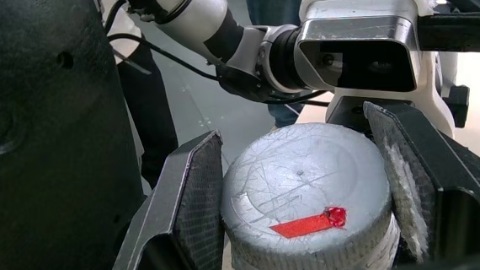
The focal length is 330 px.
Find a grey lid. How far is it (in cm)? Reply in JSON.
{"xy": [304, 169], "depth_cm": 9.2}
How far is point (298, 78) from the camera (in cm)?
33.3
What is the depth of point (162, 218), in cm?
6.4
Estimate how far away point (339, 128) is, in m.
0.10
